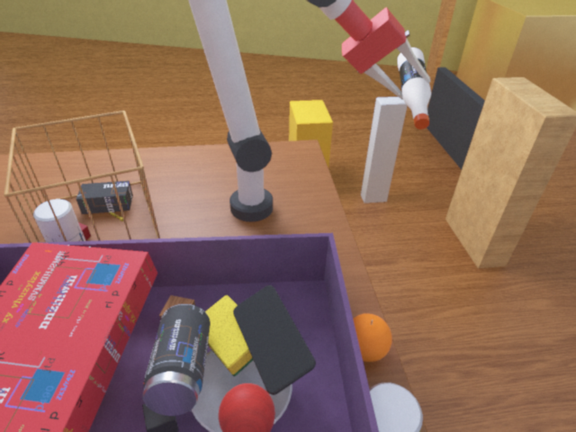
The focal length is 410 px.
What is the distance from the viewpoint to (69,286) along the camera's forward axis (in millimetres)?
607

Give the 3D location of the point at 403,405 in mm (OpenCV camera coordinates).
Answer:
(166, 271, 592)

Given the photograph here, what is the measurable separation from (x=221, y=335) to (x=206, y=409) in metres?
0.106

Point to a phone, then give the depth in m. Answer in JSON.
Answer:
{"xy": [273, 340], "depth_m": 0.596}

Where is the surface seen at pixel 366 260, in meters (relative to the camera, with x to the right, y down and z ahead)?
(0.342, 0.193, 1.795)

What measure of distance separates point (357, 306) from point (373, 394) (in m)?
0.192

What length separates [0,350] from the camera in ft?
1.774

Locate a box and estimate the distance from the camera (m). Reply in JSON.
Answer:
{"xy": [105, 197], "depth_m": 0.946}

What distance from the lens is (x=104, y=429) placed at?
590mm

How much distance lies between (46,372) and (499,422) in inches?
50.59

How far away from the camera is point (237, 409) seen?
51.5 cm

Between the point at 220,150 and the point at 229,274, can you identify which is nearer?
the point at 229,274

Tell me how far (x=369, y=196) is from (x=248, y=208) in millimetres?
1253

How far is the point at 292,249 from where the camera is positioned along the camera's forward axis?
0.758 meters

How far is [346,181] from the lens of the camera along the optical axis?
7.423ft

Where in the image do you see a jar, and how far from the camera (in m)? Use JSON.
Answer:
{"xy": [177, 361], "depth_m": 0.520}

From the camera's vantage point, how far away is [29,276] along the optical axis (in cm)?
62.3

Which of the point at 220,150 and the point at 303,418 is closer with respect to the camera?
the point at 303,418

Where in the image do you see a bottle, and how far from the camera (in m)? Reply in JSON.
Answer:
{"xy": [415, 89], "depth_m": 0.896}

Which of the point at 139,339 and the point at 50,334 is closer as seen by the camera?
the point at 50,334

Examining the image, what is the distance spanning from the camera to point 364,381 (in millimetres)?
529
